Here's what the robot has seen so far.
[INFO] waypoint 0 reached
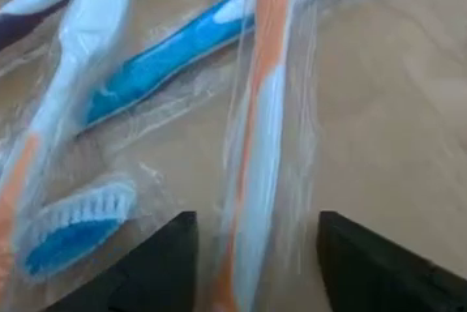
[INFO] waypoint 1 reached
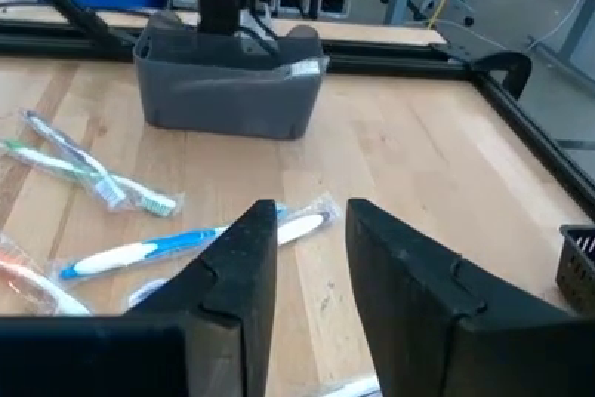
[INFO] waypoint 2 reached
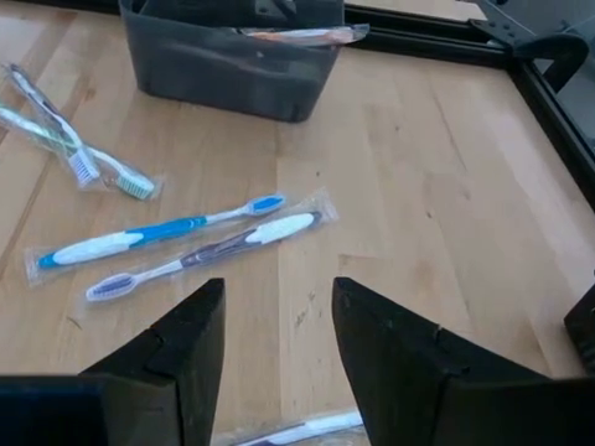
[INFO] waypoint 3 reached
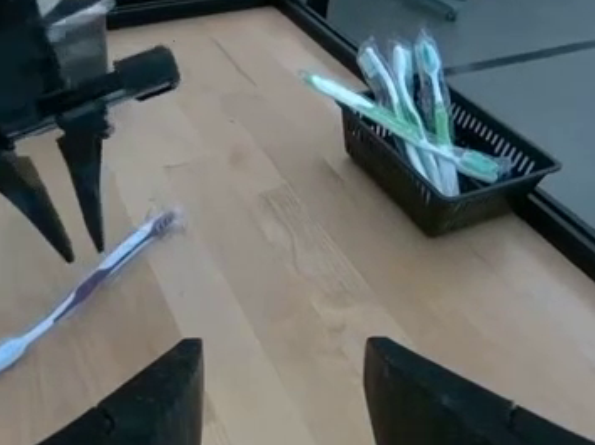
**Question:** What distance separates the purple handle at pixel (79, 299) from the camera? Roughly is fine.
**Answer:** Around 38 centimeters

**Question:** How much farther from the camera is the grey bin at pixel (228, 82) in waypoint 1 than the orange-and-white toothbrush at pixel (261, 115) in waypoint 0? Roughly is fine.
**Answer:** 37 centimeters

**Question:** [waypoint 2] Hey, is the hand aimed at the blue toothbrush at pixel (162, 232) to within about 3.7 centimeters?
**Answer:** No

